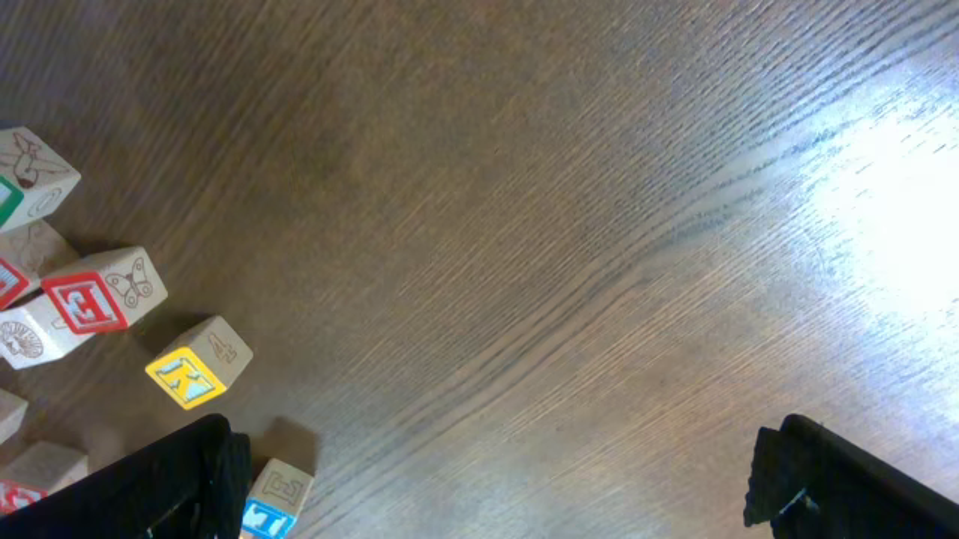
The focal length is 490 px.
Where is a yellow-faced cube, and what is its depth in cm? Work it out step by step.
Location: (201, 364)
Edges: (179, 339), (225, 390)
Span in pixels = sqrt((225 - 179)^2 + (390 - 339)^2) = 69 px
Physical span ≈ 3.3 cm
Depth = focal length * physical span / span in pixels = 490 * 3.3 / 69 = 23.4 cm
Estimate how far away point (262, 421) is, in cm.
28.9
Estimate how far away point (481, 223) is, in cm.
22.8
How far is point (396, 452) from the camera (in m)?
0.295
